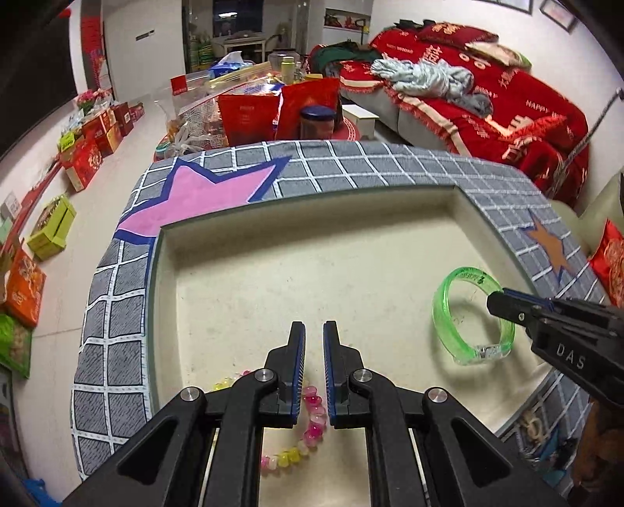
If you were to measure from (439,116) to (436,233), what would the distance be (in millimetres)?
1145

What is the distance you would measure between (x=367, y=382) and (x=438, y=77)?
1.577 metres

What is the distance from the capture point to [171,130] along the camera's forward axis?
0.554m

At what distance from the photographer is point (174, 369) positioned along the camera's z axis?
0.122m

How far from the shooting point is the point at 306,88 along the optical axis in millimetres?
523

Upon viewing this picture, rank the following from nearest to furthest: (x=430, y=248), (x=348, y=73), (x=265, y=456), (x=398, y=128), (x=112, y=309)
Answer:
(x=265, y=456)
(x=112, y=309)
(x=430, y=248)
(x=398, y=128)
(x=348, y=73)

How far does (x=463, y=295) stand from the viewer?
0.176 metres

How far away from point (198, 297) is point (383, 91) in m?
1.673

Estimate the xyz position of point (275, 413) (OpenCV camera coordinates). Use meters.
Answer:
(-0.012, 0.045, 0.063)

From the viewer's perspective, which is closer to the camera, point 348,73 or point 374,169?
point 374,169

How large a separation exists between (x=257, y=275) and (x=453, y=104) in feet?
4.921

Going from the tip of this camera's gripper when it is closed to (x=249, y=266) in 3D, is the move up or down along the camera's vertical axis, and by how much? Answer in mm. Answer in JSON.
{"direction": "up", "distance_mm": 35}

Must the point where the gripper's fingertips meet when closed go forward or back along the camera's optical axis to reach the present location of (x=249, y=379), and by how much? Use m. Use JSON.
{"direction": "back", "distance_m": 0.058}

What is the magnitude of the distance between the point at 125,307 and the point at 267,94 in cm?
53.8

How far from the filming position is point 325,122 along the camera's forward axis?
1.779 ft

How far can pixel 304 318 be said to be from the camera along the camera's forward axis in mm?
157

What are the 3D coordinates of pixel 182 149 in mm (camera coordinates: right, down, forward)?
(-365, -324, 536)

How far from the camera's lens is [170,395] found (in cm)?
10.6

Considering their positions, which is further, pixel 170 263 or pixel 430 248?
pixel 430 248

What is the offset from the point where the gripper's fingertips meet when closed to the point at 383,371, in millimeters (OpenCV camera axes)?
(44, 31, 9)

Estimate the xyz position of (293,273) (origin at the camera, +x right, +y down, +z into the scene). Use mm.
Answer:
(-16, 5, 177)

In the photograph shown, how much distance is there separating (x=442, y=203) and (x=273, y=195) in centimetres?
18.1

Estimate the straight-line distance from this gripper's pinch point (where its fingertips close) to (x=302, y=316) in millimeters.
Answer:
29

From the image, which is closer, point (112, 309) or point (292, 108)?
point (112, 309)

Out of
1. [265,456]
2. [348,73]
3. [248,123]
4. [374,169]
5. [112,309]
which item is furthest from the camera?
[348,73]

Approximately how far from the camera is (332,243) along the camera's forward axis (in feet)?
0.644

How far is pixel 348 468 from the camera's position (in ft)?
0.337
